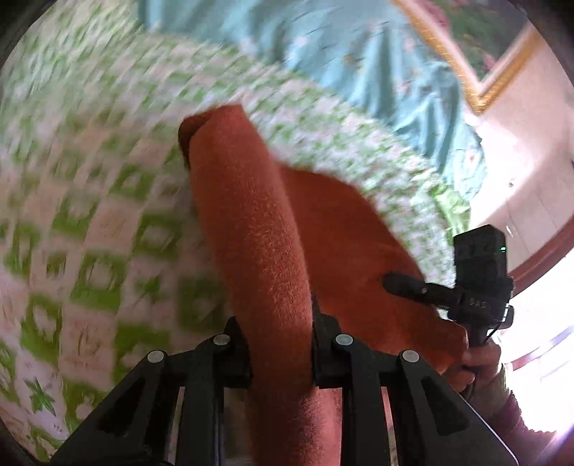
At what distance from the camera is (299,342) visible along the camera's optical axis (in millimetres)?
79

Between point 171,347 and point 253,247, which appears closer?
point 253,247

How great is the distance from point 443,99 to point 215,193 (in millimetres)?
745

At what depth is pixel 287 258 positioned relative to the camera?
9.2 centimetres

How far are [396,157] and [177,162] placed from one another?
22.09 inches

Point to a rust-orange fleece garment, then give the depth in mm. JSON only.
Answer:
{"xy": [258, 222], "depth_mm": 93}

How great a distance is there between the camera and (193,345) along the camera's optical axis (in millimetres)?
131

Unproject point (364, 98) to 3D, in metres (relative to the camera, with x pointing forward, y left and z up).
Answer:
(0.454, -0.209, 0.366)

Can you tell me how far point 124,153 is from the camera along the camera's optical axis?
0.567ft

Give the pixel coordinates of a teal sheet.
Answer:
[359, 54]

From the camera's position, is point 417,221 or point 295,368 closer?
point 295,368

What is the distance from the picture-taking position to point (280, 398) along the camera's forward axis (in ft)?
0.227

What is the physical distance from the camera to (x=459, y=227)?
2.238 feet

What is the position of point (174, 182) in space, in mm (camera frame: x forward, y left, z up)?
(191, 104, 56)

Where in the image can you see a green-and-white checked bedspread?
(90, 222)

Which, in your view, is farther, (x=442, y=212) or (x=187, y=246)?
(x=442, y=212)

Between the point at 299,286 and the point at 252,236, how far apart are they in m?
0.028

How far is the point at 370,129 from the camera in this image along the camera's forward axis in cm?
48.1

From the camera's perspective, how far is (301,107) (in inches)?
15.05
